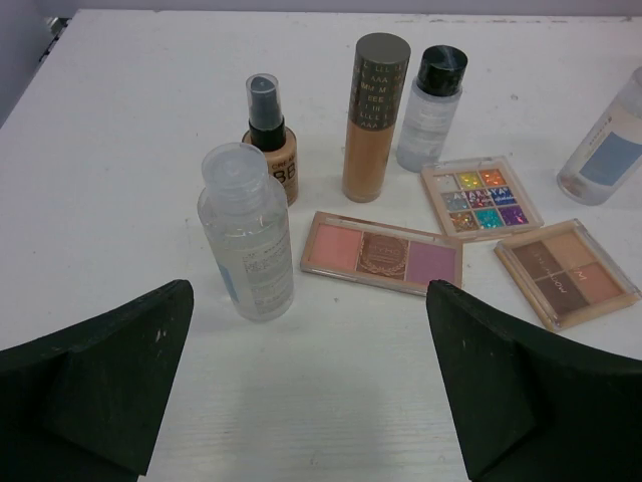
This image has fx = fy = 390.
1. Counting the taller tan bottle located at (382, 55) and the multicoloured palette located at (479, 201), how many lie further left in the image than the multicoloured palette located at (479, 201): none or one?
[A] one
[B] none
A
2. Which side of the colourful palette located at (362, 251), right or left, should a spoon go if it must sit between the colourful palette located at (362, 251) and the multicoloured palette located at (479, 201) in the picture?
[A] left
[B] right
B
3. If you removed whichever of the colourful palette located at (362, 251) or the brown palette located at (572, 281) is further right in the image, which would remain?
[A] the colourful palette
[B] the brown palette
A
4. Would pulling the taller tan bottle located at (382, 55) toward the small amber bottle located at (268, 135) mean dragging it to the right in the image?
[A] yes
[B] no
B
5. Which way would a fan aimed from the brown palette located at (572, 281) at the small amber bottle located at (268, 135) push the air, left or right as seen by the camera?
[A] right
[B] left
B
